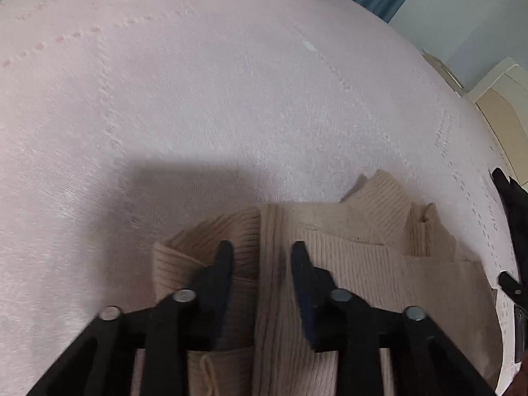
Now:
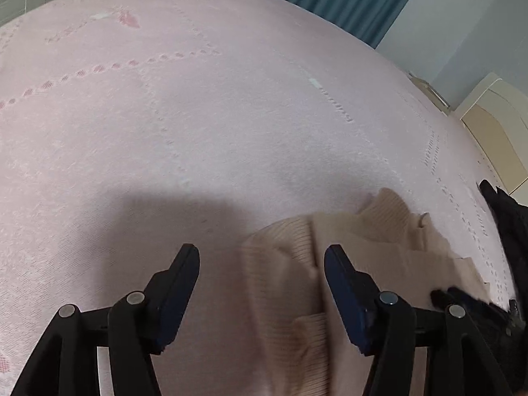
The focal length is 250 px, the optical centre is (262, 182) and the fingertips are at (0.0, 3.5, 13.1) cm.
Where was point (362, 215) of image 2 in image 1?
[348, 204]
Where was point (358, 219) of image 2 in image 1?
[342, 209]
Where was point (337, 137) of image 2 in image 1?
[332, 106]
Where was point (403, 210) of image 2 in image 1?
[402, 199]
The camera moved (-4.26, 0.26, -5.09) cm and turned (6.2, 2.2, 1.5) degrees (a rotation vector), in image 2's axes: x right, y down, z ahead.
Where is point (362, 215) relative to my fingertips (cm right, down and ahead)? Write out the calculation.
In image 1: (348, 204)
Lens distortion: too large to triangulate
Estimated depth ~ 23.8 cm
Right of the camera ~ 10.3 cm
Down from the camera ~ 3.4 cm
From the fingertips = (right, down, depth) - fingertips = (10.3, 3.4, 23.8) - (0.0, 3.5, 13.1) = (10.3, -0.1, 10.7) cm
If I closed now, would that point be between the fingertips? no
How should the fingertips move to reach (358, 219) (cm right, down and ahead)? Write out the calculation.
In image 1: (342, 209)
Lens distortion: too large to triangulate
Estimated depth ~ 23.1 cm
Right of the camera ~ 9.5 cm
Down from the camera ~ 3.6 cm
From the fingertips = (right, down, depth) - fingertips = (9.5, 3.6, 23.1) - (0.0, 3.5, 13.1) = (9.5, 0.1, 10.0) cm
If I closed now, would that point be between the fingertips? no
